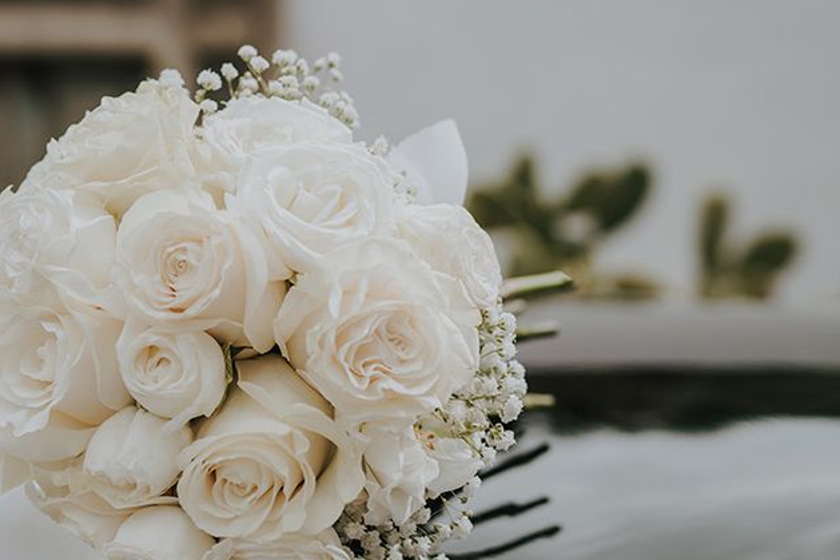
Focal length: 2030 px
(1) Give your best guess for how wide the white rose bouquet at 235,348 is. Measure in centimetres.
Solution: 23.1 centimetres
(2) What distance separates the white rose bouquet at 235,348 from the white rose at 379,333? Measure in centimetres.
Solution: 7.1 centimetres
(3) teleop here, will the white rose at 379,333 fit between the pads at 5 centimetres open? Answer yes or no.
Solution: no
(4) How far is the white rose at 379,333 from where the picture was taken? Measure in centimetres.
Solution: 81.7 centimetres
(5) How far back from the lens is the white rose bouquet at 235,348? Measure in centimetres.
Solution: 85.4 centimetres
